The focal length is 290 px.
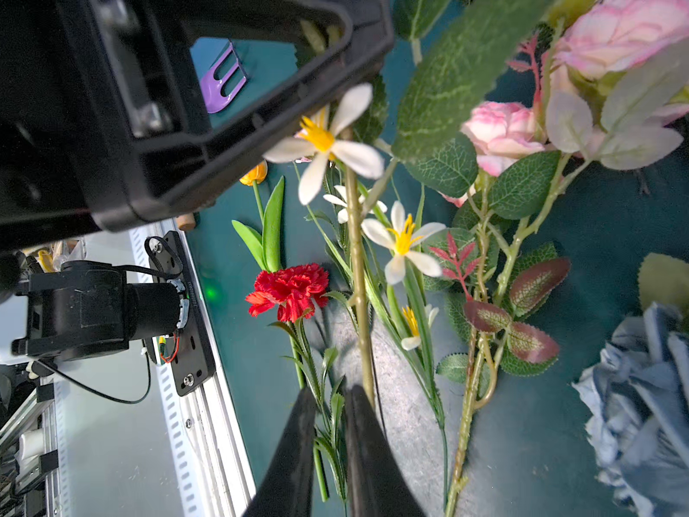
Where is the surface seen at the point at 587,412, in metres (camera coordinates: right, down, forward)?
(0.140, 0.083, 0.183)

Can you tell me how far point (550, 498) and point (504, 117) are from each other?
0.210 metres

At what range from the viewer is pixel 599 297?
0.184m

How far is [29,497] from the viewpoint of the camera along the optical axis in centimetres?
56.9

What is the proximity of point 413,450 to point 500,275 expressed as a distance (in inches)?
5.52

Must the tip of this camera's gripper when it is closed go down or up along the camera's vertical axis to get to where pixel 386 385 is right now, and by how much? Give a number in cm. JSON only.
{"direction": "down", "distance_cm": 4.8}

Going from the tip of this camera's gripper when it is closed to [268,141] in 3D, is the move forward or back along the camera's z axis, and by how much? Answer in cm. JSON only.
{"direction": "back", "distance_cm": 2.1}

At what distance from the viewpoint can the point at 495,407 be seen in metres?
0.204

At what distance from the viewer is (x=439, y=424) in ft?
0.696

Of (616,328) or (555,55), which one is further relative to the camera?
(616,328)

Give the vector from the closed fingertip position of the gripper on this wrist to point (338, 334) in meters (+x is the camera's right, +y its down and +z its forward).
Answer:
(0.000, 0.016, 0.168)

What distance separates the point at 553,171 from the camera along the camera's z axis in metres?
0.161

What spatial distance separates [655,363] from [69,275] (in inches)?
15.96

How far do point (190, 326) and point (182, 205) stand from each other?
336 millimetres

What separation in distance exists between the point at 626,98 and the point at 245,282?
32.2cm

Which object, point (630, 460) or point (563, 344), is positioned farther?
point (563, 344)

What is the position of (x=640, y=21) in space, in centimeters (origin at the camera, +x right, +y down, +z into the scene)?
(12.9, -9.7, 13.2)

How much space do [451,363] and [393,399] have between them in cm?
5.4

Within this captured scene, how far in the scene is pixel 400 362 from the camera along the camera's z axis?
23.7cm

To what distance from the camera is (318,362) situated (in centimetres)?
27.3

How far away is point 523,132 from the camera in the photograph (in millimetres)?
165

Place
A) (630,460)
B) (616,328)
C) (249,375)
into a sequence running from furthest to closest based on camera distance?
(249,375) > (616,328) > (630,460)

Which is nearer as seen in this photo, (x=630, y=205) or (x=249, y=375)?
(x=630, y=205)

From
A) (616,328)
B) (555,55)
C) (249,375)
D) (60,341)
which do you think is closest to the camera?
(555,55)

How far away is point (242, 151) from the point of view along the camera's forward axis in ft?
0.232

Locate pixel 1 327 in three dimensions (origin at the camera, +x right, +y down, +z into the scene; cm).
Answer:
(-27.7, 5.2, 21.5)

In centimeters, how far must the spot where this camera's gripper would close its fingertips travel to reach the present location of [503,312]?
12.9
